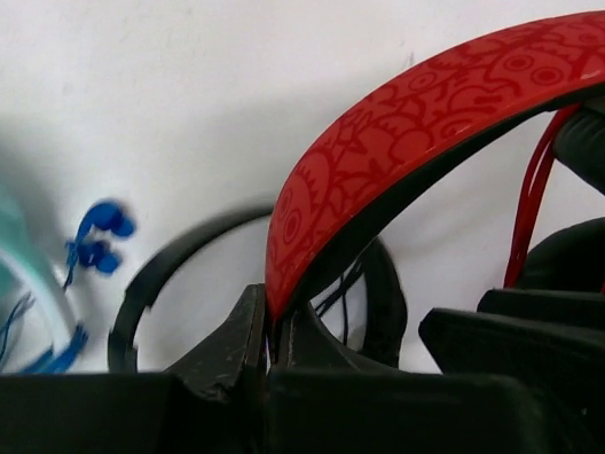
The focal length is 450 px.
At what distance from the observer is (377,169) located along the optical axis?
0.100m

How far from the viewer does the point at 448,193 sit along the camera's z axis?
295mm

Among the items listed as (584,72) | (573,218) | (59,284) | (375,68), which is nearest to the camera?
(584,72)

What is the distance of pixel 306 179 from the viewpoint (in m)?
0.118

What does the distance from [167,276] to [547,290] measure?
5.75 inches

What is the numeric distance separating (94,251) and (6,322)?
2.05 inches

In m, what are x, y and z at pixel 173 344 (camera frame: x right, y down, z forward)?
(-0.072, 0.065, 0.246)

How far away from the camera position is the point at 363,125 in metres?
0.111

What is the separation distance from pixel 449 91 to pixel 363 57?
185 mm

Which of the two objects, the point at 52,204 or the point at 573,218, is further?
the point at 573,218

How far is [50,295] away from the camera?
187 millimetres

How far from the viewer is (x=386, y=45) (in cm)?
27.7

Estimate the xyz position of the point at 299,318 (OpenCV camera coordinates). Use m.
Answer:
(-0.001, 0.023, 0.111)

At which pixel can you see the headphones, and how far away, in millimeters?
(424, 107), 102 millimeters

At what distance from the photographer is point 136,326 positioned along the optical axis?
0.185 meters

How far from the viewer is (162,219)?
24.2 centimetres

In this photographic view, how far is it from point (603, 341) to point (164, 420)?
0.096 meters
